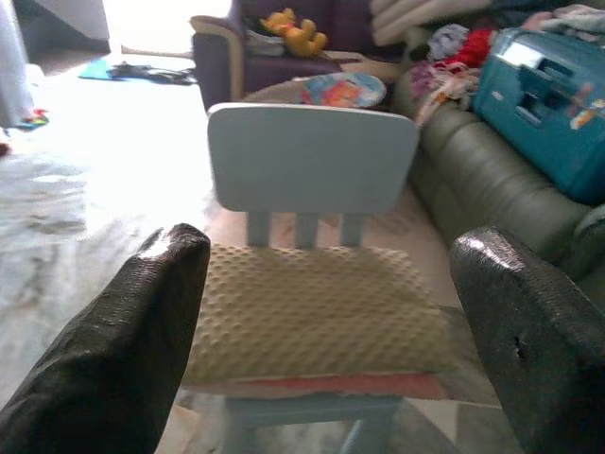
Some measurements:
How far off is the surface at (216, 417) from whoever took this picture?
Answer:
Roughly 87.3 cm
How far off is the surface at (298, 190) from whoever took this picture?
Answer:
Roughly 70.4 cm
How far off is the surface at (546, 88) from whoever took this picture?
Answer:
Roughly 97.3 cm
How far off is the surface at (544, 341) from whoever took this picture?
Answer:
Roughly 6.5 cm
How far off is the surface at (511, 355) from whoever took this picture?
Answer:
Roughly 7.5 cm
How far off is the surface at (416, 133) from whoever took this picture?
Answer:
Roughly 68.8 cm
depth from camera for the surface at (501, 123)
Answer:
Roughly 114.2 cm
